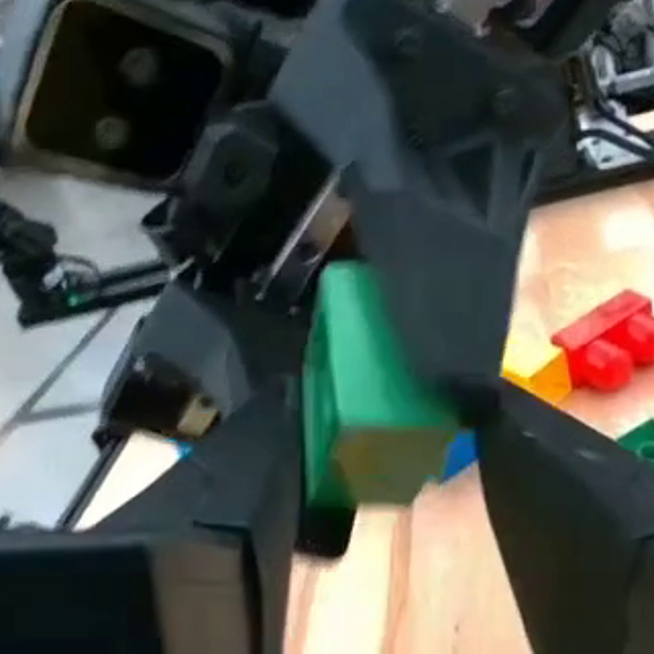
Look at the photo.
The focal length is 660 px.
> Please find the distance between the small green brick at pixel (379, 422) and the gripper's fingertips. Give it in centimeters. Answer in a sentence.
The small green brick at pixel (379, 422) sits 1.7 cm from the gripper's fingertips.
